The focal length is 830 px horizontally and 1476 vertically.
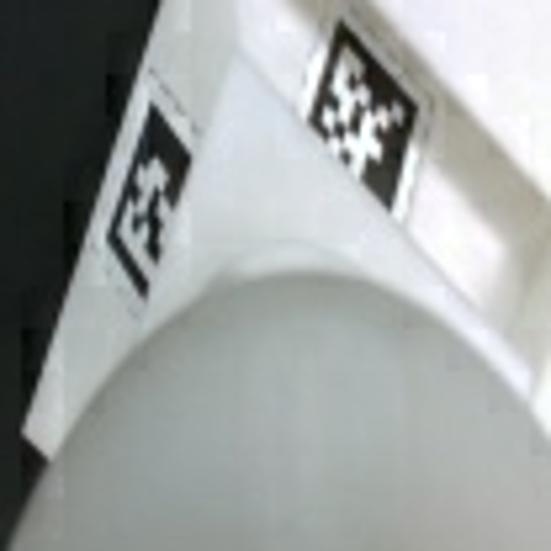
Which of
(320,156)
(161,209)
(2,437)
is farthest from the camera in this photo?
(2,437)

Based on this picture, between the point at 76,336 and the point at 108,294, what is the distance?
1.0 centimetres

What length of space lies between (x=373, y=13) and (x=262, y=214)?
58mm

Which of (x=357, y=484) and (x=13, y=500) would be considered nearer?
(x=357, y=484)

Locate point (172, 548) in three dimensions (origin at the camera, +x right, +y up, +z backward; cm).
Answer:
(-0.8, -1.2, -6.6)

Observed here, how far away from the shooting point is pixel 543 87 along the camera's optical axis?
160 mm

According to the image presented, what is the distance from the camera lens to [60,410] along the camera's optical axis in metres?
0.185

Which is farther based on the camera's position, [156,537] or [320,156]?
[320,156]

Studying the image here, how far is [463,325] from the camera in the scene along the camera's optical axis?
0.421ft

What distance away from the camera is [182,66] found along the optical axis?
0.568 feet

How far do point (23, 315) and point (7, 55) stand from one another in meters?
0.034

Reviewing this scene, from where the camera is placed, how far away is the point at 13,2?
0.185 m

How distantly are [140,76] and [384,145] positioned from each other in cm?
5.3

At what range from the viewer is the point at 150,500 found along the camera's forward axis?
0.067 meters

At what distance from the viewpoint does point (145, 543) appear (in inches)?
2.60

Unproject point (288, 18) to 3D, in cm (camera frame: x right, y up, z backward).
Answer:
(0.3, 3.0, -17.2)

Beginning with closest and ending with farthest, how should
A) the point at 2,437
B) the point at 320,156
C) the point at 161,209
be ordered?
1. the point at 320,156
2. the point at 161,209
3. the point at 2,437

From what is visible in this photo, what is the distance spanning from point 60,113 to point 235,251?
7.6 cm

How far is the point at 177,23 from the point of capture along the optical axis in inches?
6.87

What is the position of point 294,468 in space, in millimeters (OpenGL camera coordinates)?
(1, -9, -67)

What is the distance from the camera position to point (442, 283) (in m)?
0.130
